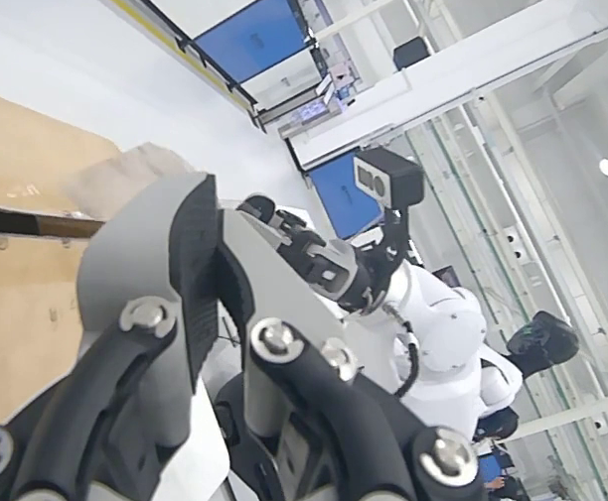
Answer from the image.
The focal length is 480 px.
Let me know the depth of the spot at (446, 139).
728.7 centimeters

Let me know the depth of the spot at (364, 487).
6.9 centimeters

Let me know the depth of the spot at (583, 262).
650.5 centimeters

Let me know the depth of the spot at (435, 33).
635.3 centimeters

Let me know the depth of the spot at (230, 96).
526.2 centimeters

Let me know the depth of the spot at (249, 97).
586.2 centimeters

